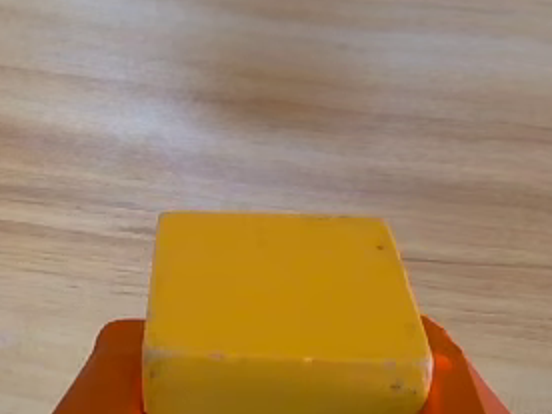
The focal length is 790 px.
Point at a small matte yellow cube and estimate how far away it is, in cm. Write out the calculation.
Pixel: (287, 357)
Opposite edges: (144, 372), (428, 379)
Span in the image = √((428 − 144)² + (379 − 372)²) = 284 px
True span ≈ 4.1 cm
Depth = focal length × true span ÷ span in the image = 790 × 4.1 ÷ 284 = 11.4 cm
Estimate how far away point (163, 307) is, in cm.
11.9
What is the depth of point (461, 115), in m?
0.214
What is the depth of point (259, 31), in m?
0.205
